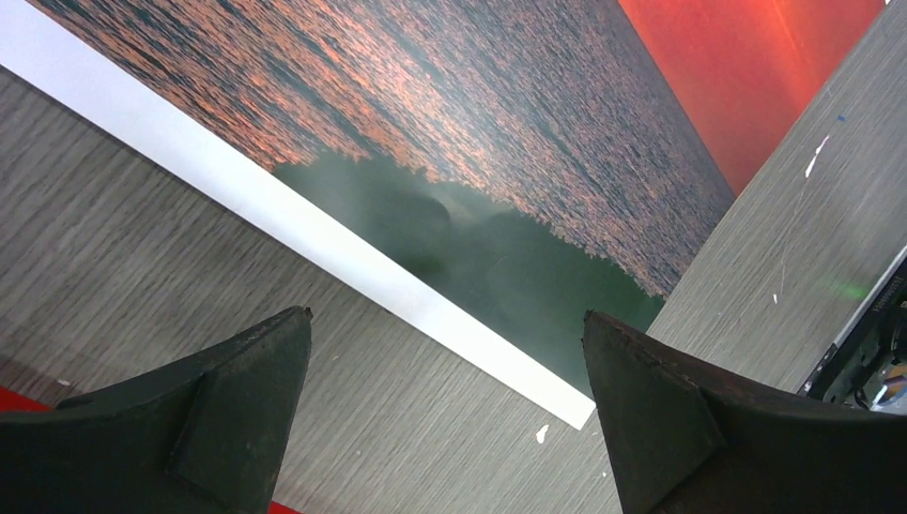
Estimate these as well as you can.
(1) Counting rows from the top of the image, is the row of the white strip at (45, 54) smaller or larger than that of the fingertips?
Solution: smaller
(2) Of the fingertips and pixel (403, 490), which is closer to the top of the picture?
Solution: the fingertips
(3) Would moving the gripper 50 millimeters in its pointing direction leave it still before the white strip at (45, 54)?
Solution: no
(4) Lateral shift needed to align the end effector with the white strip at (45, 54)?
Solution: left 99 millimeters
